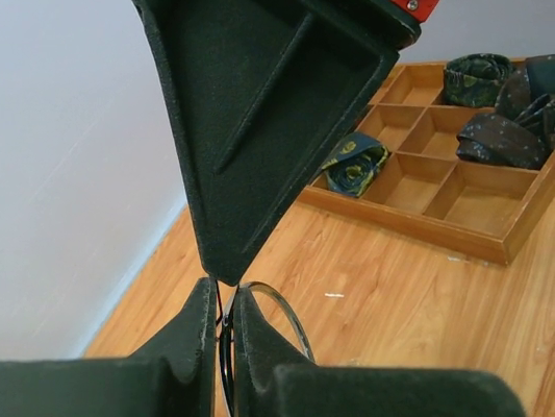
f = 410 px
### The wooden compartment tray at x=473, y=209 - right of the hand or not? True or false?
true

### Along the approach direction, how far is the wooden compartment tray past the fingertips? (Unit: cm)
The axial distance from the jaws to the wooden compartment tray is 25.9 cm.

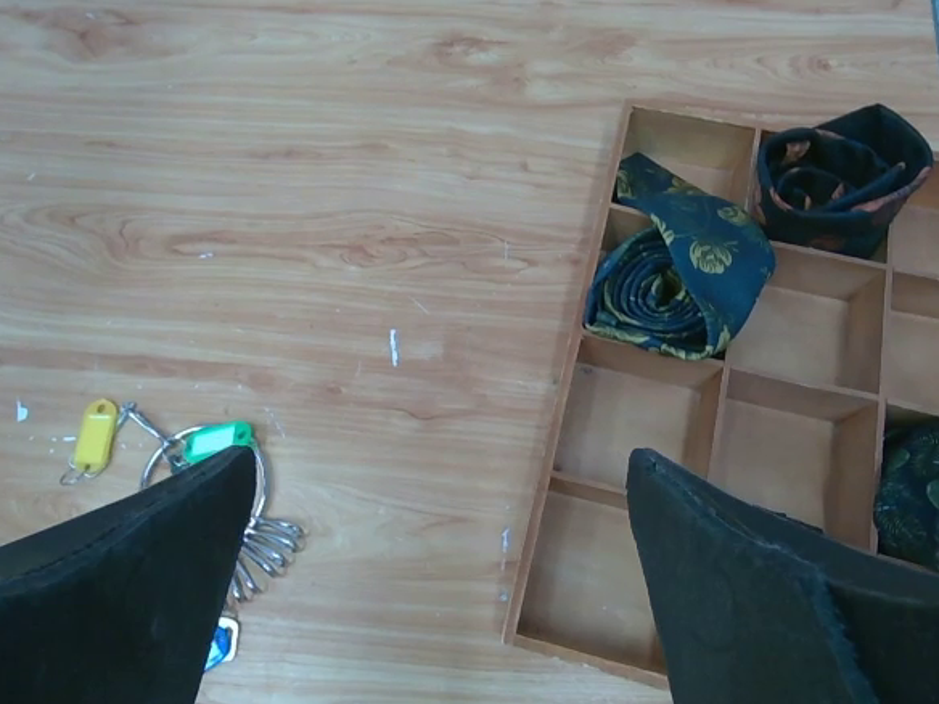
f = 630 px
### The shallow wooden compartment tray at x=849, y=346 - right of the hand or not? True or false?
true

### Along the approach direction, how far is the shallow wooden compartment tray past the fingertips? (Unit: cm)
The axial distance from the jaws to the shallow wooden compartment tray is 18.6 cm.

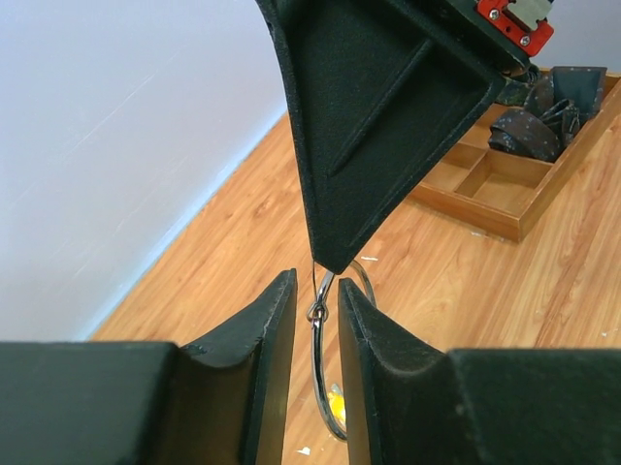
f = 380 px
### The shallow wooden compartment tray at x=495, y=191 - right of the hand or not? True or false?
true

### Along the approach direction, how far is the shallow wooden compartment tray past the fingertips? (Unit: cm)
The axial distance from the jaws to the shallow wooden compartment tray is 29.8 cm.

